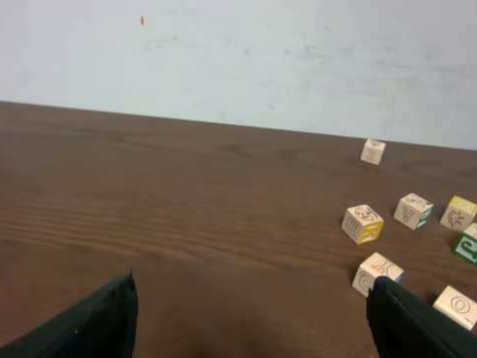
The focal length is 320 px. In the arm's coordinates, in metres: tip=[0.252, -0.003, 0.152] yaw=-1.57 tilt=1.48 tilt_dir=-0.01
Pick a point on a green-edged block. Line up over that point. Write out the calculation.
Green-edged block: at (471, 249)
Spot straight below the gripper: below the image
Offset right in the image ≈ 0.255 m
Offset up in the image ≈ 0.196 m
Image right, in the arm's axes = (cos(yaw), sin(yaw)) = (cos(-1.57), sin(-1.57)) = (0.001, -1.000)
Image up, in the arm's axes = (-sin(yaw), cos(yaw)) = (1.000, 0.001)
Move = offset right × image right + offset up × image up = 0.255 × (0.001, -1.000) + 0.196 × (1.000, 0.001) = (0.196, -0.255) m
Target = tip + move = (0.252, -0.003) + (0.196, -0.255) = (0.448, -0.258) m
Distance to move = √(0.196² + (-0.255)²) = 0.322 m
Lined up before the move (within 0.02 m)? 0.322 ≥ 0.02, so no
